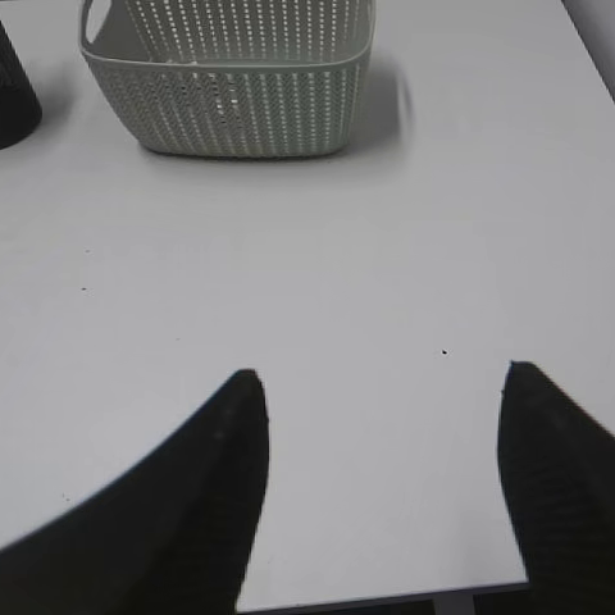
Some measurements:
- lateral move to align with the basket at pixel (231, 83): Left: 9.9 centimeters.
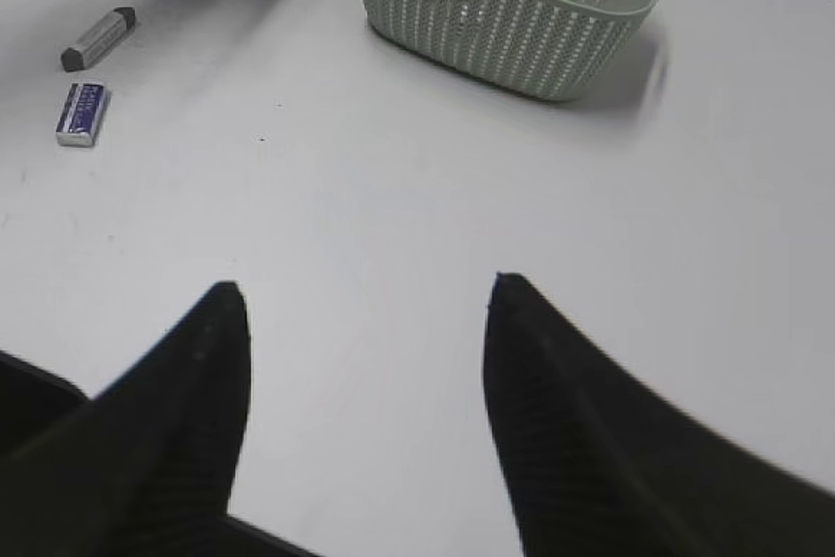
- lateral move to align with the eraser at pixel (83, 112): Left: 17.1 centimeters.
